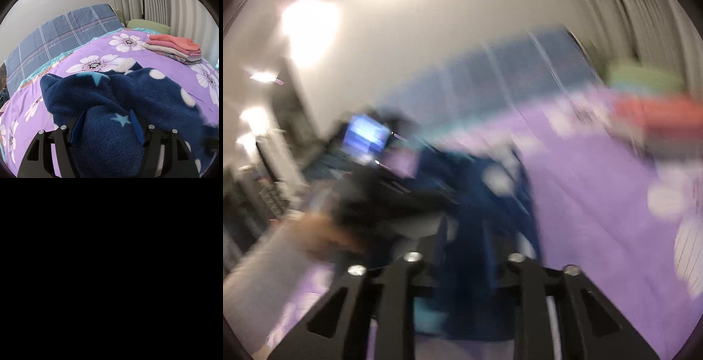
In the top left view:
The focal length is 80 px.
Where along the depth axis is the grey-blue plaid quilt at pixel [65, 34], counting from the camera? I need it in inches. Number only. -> 24
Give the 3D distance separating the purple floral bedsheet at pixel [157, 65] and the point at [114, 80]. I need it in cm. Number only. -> 20
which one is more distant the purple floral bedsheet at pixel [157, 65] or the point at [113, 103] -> purple floral bedsheet at pixel [157, 65]
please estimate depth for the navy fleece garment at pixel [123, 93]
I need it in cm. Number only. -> 12
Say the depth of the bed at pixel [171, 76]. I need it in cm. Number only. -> 19
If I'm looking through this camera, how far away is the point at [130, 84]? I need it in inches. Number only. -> 5
